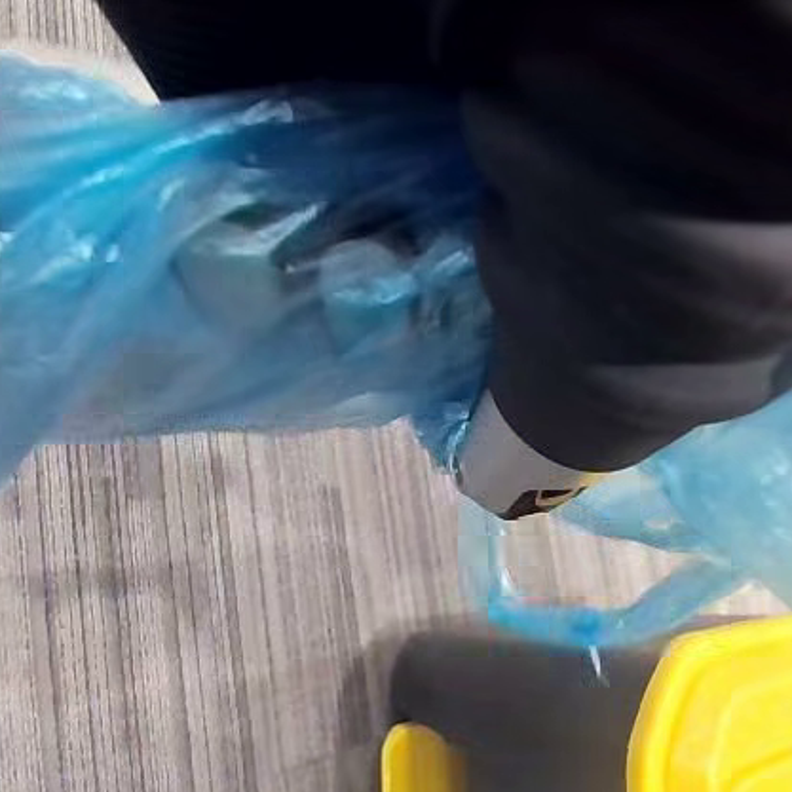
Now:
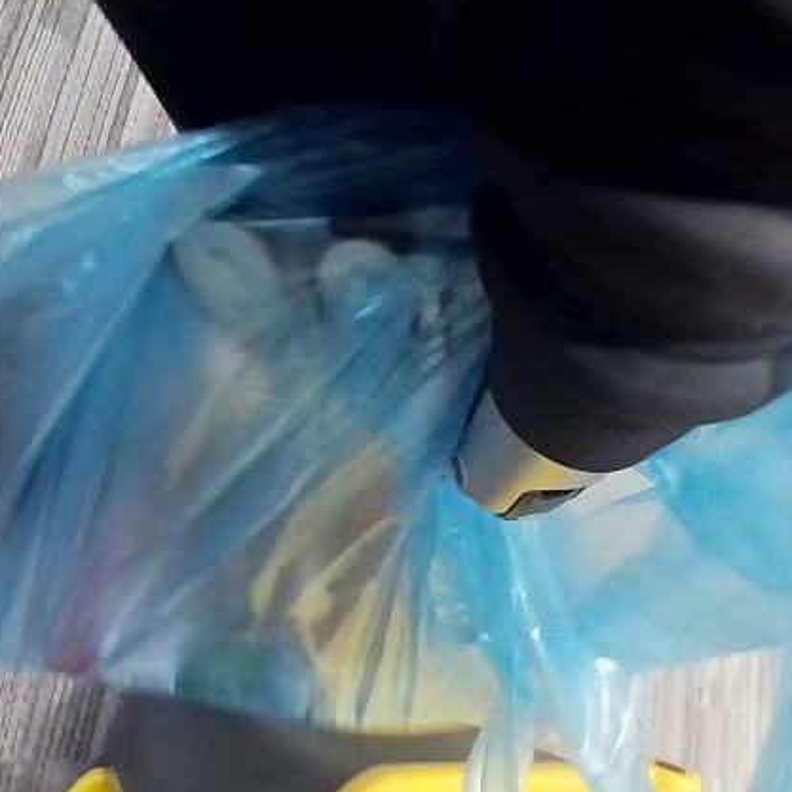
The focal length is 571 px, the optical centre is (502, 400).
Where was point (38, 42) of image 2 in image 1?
hidden
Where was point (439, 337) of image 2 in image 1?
moved
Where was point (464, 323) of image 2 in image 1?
moved
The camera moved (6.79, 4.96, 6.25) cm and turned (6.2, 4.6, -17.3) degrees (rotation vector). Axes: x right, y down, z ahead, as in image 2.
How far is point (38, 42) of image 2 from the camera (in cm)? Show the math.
Match in image 1: hidden, so can't triangulate
Depth by eye ≈ 52.3 cm
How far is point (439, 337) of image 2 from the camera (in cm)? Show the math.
Match in image 1: it moved, so can't triangulate
Depth by eye ≈ 9.7 cm
